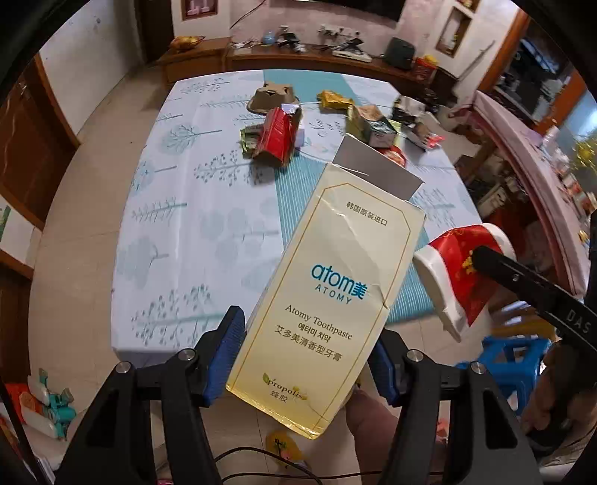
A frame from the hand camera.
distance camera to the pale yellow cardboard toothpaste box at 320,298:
3.5 inches
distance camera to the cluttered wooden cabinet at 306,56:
47.5 inches
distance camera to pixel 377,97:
18.9 inches
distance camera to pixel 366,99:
18.3 inches
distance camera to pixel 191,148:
13.1 inches
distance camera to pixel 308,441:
26.7 inches
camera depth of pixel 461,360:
34.1 inches
